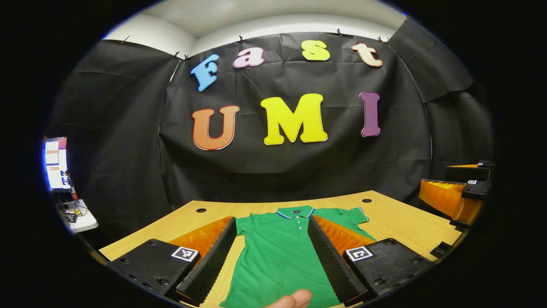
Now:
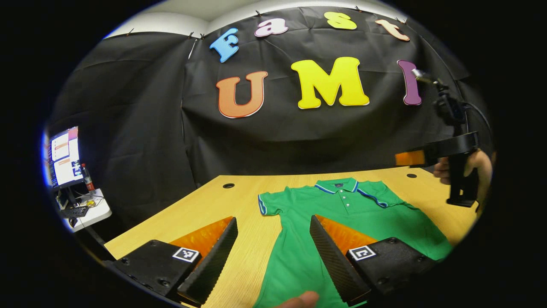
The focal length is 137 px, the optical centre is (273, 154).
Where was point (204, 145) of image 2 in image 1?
[179, 171]
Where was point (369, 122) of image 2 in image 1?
[328, 154]
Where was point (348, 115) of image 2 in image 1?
[308, 150]
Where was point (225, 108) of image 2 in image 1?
[199, 139]
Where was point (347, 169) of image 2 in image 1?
[305, 197]
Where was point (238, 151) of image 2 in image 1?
[209, 180]
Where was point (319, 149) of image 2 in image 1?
[280, 180]
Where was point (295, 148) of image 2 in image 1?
[260, 179]
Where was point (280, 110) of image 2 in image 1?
[248, 145]
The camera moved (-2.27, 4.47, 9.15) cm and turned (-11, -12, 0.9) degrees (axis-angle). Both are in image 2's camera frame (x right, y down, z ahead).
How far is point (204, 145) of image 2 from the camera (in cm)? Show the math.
Match in image 1: (179, 171)
Lens distortion: too large to triangulate
Depth: about 73.6 cm
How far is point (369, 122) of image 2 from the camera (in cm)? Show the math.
Match in image 1: (328, 154)
Lens distortion: too large to triangulate
Depth: about 51.6 cm
